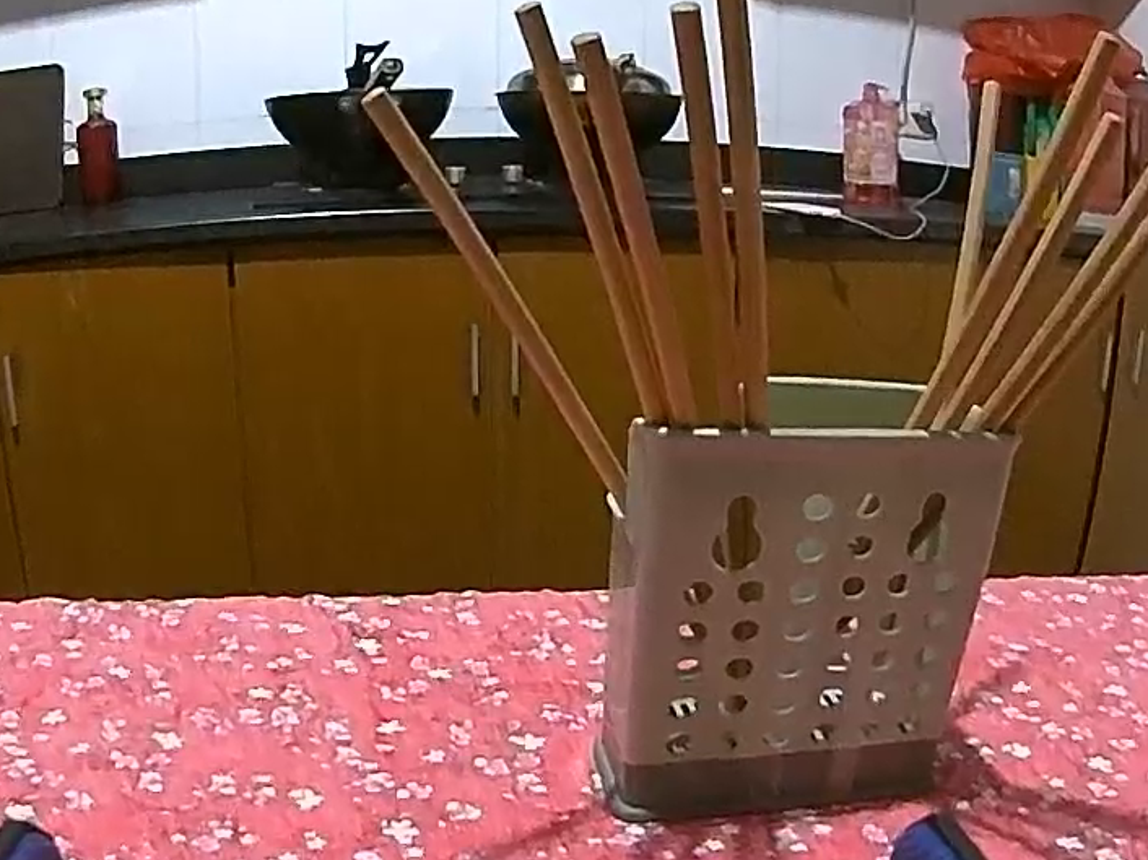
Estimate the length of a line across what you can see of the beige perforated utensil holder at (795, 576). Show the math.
Physical size ≈ 15.4 cm
Edge pixels: (791, 806), (821, 383)
Size in pixels = √((821 − 791)² + (806 − 383)²) = 424 px
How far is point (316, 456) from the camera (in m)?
1.488
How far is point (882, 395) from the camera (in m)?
0.338
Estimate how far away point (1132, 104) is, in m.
1.600
